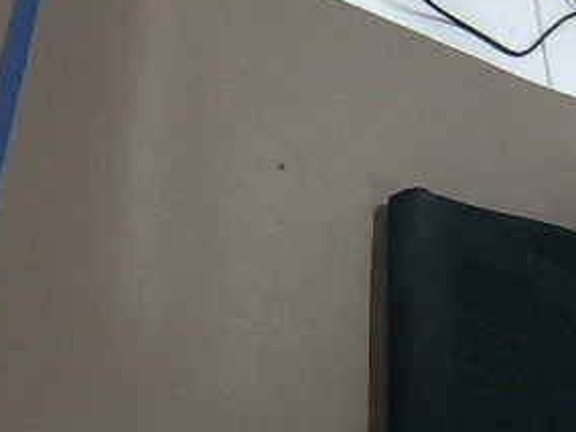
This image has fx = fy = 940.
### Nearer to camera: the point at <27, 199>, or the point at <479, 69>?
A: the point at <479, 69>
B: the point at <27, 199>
B: the point at <27, 199>

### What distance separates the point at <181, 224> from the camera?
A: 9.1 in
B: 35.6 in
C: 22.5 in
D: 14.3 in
D: 14.3 in

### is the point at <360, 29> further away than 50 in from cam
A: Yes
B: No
B: No

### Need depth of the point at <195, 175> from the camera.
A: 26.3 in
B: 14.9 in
B: 14.9 in

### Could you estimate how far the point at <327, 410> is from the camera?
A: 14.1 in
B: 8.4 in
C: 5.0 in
A: 14.1 in

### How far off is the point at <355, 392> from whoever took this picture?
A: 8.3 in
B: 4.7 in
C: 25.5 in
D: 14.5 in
D: 14.5 in

